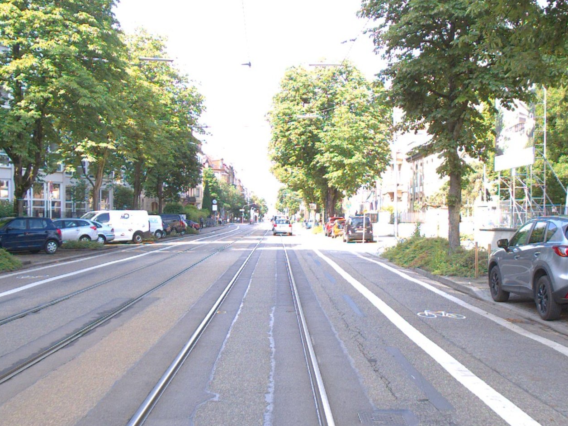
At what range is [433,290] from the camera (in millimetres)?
17497

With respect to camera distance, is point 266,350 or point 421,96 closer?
point 266,350

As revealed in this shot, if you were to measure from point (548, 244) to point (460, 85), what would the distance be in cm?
1064

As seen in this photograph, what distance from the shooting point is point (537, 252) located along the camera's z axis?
1271 cm

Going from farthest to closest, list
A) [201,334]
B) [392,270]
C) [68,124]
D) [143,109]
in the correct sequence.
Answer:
[143,109] → [68,124] → [392,270] → [201,334]

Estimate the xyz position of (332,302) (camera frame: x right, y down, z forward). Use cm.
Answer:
(95, 166, 1419)

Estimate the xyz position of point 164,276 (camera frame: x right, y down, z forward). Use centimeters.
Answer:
(-333, 170, 2042)

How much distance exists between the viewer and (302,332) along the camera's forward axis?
10227mm

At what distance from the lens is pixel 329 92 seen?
71.9 meters

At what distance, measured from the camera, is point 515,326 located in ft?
38.8

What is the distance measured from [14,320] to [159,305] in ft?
8.70

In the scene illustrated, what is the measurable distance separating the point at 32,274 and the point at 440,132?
13.3m

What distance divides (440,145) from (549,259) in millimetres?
10533

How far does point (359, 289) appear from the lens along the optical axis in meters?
17.0

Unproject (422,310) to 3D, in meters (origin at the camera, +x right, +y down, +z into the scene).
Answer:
(2.54, 1.71, 13.33)

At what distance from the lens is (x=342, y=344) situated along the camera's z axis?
364 inches

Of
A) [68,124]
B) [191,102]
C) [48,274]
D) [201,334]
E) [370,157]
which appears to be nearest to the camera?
[201,334]

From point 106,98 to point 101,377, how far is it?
81.3 ft

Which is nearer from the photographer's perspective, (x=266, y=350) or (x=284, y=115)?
(x=266, y=350)

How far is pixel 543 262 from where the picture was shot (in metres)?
12.4

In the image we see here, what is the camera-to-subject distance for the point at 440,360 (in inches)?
333

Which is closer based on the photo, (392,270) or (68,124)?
(392,270)

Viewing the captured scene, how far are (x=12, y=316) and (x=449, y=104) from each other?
15099 mm
